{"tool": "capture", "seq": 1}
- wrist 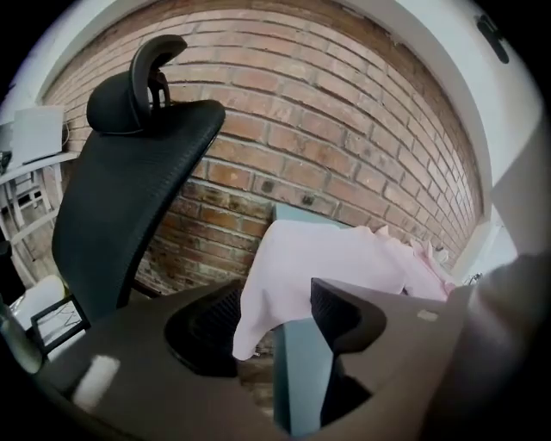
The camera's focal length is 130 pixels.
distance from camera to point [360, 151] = 27.5 centimeters
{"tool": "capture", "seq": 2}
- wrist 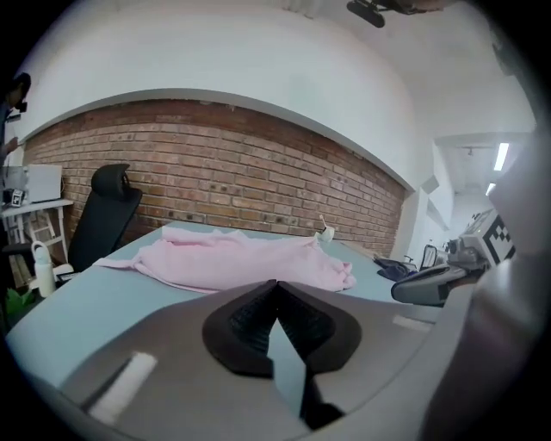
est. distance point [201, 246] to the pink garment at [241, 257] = 12.7 centimeters
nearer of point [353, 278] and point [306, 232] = Point [353, 278]
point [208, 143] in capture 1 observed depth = 10.7 centimeters
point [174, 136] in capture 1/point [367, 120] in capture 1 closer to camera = Point [174, 136] in capture 1
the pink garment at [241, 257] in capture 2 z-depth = 31.9 centimeters
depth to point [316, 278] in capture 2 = 26.9 centimeters
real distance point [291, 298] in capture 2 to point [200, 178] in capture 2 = 71.6 centimeters
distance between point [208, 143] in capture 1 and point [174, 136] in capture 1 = 4.5 centimeters
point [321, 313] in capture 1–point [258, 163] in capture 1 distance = 29.4 centimeters
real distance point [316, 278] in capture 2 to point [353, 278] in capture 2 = 12.7 centimeters
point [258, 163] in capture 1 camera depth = 28.6 centimeters
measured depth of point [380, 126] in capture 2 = 72.0 centimeters
